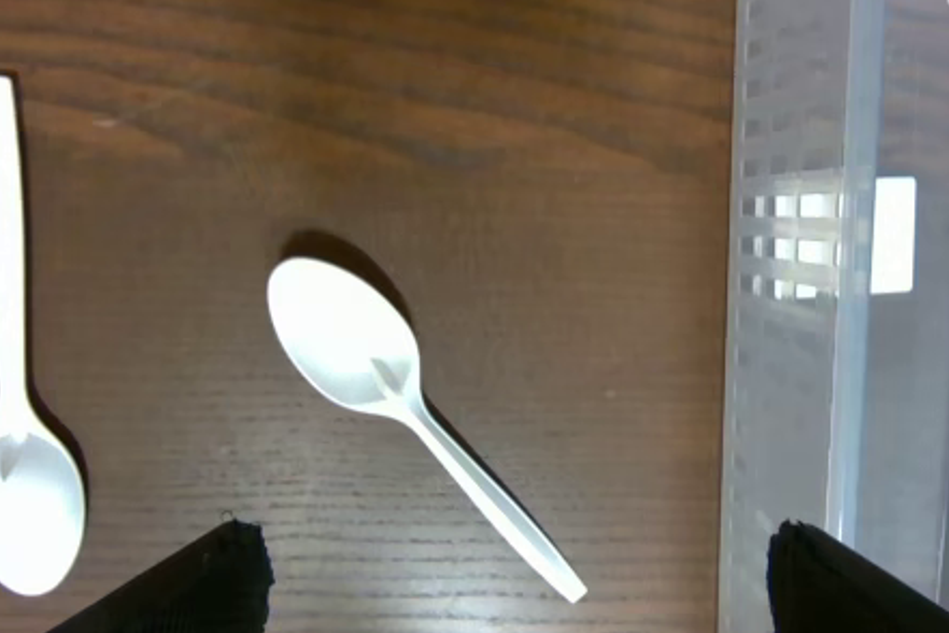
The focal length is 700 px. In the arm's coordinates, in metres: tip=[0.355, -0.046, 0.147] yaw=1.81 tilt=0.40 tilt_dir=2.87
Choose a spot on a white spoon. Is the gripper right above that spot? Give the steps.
White spoon: at (358, 352)
Spot straight below the gripper: (419, 364)
Offset right in the image ~ -0.021 m
Offset up in the image ~ 0.005 m
Image right, in the arm's axes = (cos(yaw), sin(yaw)) = (cos(1.81), sin(1.81)) = (-0.237, 0.972)
Image up, in the arm's axes = (-sin(yaw), cos(yaw)) = (-0.972, -0.237)
Move = offset right * image right + offset up * image up = -0.021 * (-0.237, 0.972) + 0.005 * (-0.972, -0.237) = (0.000, -0.022) m
New position = tip + move = (0.355, -0.046) + (0.000, -0.022) = (0.355, -0.068) m
Distance to move = sqrt(0.000**2 + (-0.022)**2) = 0.022 m
Lined up (within 0.02 m)? 0.022 >= 0.02, so no
